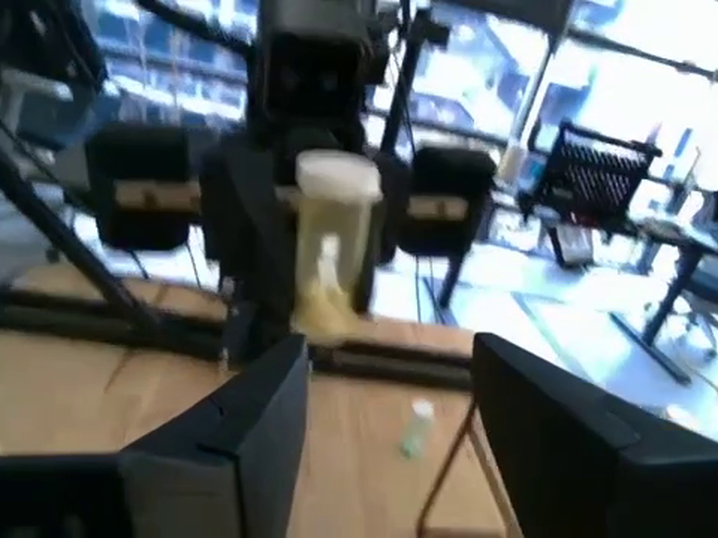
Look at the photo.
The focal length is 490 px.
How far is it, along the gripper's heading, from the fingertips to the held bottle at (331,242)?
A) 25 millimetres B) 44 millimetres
B) 44 millimetres
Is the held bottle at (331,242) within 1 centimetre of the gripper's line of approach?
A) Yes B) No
B) No
